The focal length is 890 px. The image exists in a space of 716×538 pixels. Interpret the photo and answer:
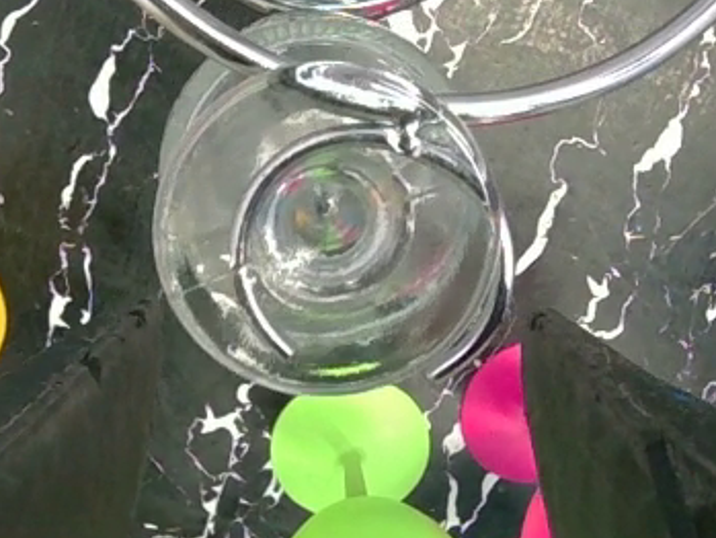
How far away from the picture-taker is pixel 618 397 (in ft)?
0.33

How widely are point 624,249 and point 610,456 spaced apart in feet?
1.04

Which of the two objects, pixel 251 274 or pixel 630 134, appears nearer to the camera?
pixel 251 274

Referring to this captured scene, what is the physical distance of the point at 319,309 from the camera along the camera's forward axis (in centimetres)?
14.7

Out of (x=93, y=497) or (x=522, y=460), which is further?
(x=522, y=460)

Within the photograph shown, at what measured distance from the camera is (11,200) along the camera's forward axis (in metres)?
0.38

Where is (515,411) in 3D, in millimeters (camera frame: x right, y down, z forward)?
(74, 66, 422)

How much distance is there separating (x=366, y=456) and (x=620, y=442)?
0.33 meters

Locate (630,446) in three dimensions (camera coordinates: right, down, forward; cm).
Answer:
(2.8, 1.8, 9.3)

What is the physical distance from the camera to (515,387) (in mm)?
417

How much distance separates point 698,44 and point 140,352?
1.042 ft

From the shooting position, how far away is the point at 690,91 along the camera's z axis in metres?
0.38

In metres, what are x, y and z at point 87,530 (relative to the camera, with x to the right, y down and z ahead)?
(-0.033, 0.032, 0.110)

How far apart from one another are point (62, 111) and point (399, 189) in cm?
26.4

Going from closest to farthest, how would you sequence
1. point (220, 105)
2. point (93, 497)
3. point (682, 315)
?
1. point (93, 497)
2. point (220, 105)
3. point (682, 315)

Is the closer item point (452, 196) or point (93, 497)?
point (93, 497)

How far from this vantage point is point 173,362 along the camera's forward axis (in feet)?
1.33

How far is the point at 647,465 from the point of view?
88 millimetres

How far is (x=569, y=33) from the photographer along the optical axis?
370mm

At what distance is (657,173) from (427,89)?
279 millimetres

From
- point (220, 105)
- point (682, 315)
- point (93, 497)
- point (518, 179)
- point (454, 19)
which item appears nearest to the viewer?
point (93, 497)

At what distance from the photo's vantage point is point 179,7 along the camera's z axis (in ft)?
0.44

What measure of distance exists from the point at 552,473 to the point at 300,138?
0.06 meters
